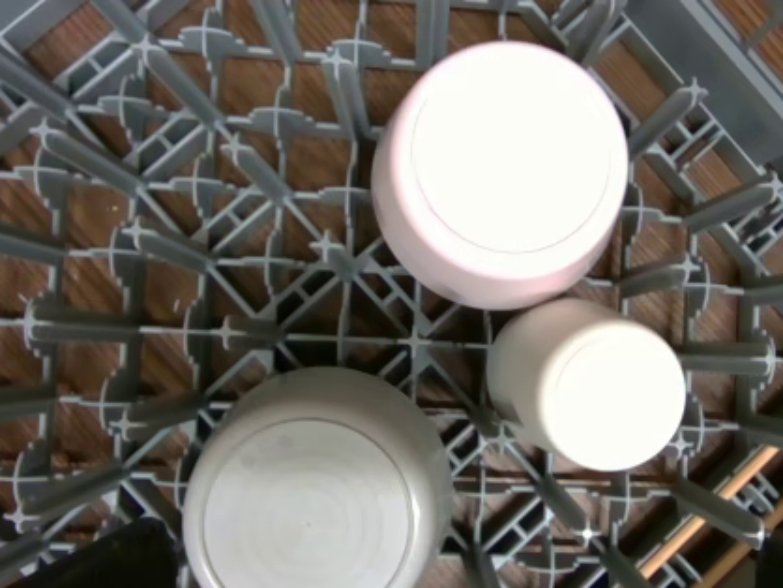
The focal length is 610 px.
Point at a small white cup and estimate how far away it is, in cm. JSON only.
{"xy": [585, 373], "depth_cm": 22.3}
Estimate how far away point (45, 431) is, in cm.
30.3
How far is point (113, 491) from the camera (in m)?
0.30
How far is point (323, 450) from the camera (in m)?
0.24
